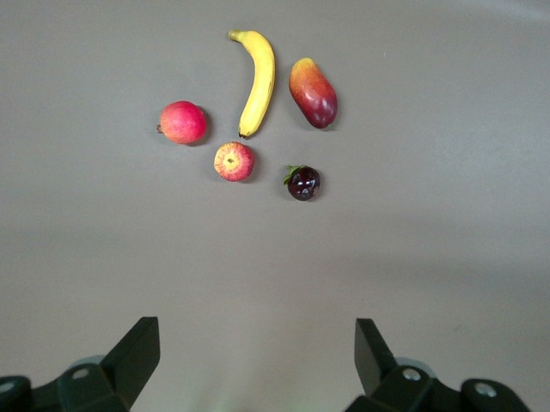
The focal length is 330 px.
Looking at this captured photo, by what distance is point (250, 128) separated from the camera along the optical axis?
0.593m

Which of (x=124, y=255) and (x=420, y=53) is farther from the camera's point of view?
(x=124, y=255)

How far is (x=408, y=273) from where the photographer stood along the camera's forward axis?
63.0 centimetres

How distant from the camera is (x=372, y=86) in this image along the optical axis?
59.3 centimetres

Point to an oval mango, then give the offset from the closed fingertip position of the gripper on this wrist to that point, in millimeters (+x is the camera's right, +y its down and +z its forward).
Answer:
(313,92), offset (69, -257, 386)

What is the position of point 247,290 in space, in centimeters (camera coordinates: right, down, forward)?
(-5.9, 16.2, 66.5)

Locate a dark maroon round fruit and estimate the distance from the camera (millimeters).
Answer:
[302, 183], 577 millimeters

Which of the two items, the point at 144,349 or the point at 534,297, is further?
the point at 534,297

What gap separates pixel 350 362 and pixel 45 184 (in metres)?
0.719

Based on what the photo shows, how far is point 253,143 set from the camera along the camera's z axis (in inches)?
24.70

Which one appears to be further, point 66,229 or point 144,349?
point 66,229

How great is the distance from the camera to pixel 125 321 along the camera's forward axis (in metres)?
0.701

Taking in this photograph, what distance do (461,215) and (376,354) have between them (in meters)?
0.574

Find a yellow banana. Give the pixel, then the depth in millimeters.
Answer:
(259, 80), 572 millimeters

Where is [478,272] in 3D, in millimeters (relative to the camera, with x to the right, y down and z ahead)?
(374, 117, 616)

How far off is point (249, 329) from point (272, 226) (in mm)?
219

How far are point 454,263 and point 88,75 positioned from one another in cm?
78.5

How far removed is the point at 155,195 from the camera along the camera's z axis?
2.161ft

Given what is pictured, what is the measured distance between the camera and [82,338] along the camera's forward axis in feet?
2.351

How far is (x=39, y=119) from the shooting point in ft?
2.166
